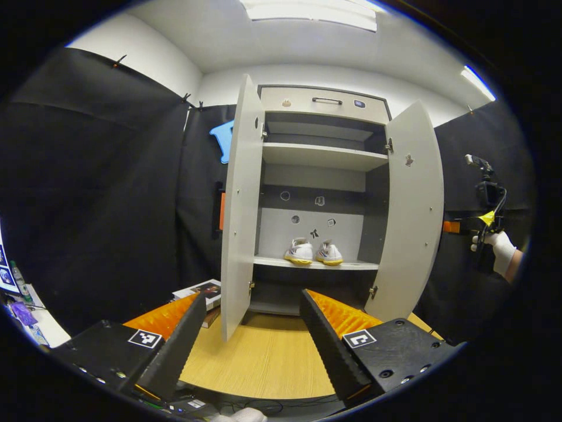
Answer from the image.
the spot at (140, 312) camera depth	67.5 centimeters
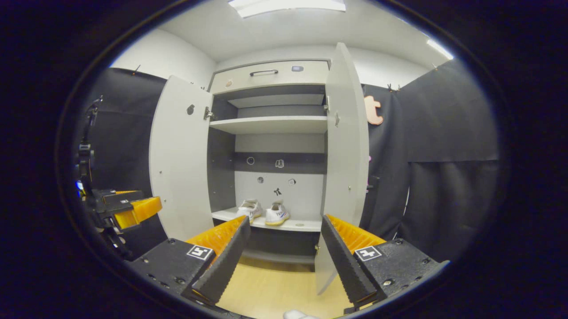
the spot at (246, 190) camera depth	78.6 centimeters
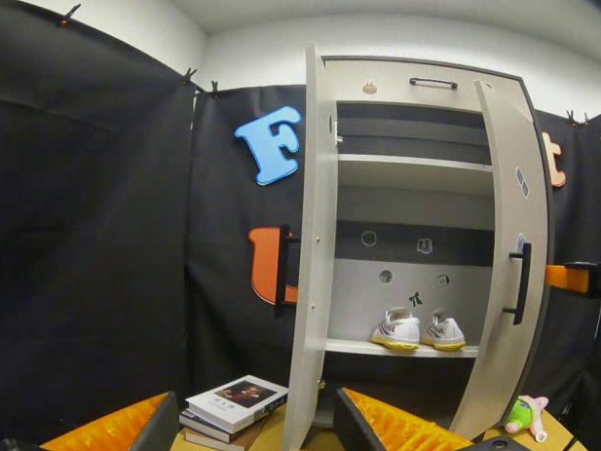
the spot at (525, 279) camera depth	48.1 centimeters
